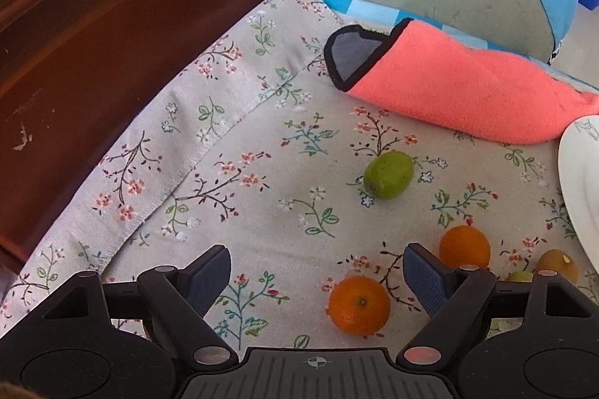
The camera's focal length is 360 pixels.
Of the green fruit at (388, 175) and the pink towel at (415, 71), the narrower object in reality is the green fruit.
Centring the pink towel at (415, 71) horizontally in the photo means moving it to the left.
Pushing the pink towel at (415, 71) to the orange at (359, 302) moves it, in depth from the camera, closer
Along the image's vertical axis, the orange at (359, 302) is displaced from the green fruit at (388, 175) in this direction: down.
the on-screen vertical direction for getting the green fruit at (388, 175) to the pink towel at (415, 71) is up
